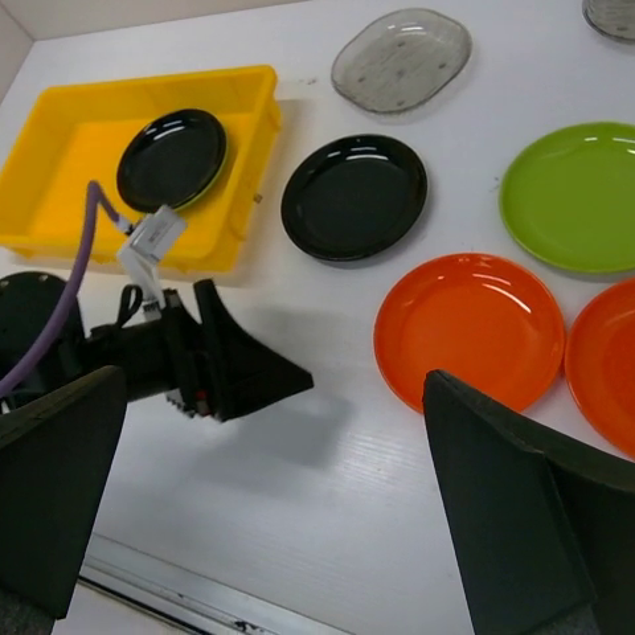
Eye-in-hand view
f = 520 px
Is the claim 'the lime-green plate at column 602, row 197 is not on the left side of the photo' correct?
yes
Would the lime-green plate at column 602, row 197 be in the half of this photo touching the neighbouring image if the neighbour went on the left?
no
